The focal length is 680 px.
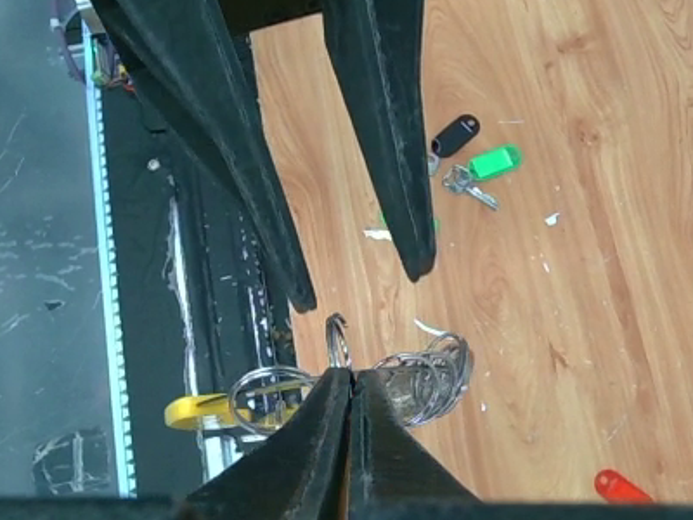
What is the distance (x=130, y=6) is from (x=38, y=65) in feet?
1.89

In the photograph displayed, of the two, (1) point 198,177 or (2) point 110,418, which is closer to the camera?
(2) point 110,418

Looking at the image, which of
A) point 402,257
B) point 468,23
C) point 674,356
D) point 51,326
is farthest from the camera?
point 468,23

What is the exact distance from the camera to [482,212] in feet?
1.84

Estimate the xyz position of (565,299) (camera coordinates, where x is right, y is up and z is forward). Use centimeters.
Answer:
(17.7, -3.1, 53.4)

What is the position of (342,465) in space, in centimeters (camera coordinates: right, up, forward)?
(-0.1, -3.0, 9.6)

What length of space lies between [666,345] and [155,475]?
0.41 metres

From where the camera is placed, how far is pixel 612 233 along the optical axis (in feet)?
1.80

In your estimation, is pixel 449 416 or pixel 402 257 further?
pixel 449 416

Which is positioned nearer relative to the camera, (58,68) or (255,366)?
(255,366)

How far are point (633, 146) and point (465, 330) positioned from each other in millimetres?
218

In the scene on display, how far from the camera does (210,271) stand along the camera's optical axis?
0.56 meters

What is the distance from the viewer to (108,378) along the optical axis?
536 mm

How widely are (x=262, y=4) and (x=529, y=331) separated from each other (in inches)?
16.22

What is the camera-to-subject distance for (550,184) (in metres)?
0.56

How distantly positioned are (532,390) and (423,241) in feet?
1.33

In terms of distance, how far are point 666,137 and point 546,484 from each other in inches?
12.25

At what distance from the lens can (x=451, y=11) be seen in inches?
24.39

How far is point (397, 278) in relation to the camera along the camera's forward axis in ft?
1.80

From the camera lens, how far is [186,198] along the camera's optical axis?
57.7 cm

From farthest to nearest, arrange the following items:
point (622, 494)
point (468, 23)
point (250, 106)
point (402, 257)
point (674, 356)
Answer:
point (468, 23) > point (674, 356) > point (622, 494) > point (402, 257) > point (250, 106)

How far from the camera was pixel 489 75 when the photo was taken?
598mm

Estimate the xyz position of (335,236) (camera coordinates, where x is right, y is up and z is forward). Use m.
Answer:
(-0.009, 0.019, 0.562)
